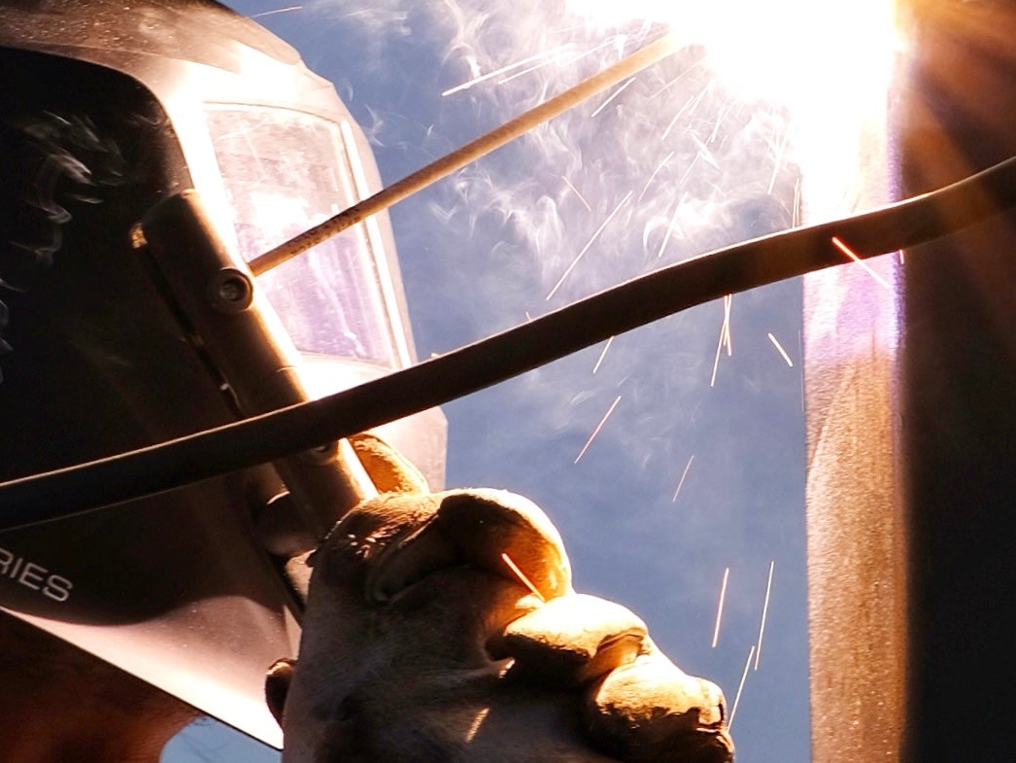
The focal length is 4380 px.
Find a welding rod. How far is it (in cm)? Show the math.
Pixel: (471, 153)
Opposite edges: (256, 267), (675, 40)
Size in pixels = sqrt((675 - 256)^2 + (267 - 40)^2) = 477 px
Real size ≈ 14.8 cm
Depth = focal length * real size / size in pixels = 4380 * 14.8 / 477 = 135.9 cm
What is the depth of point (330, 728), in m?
1.259
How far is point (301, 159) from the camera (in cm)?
156.5
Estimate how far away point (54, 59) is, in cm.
151.9
